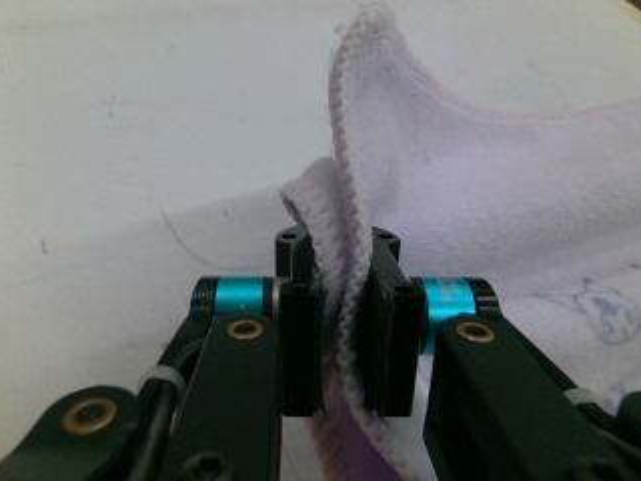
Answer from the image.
From the lens, pixel (x=461, y=461) is about 67mm away.
The segment joining pixel (x=477, y=185) and pixel (x=617, y=141) has a length of 103mm.
Measured from the camera, pixel (x=513, y=73) is 303mm away.
The z-distance from the camera to pixel (x=617, y=141) is 223mm.
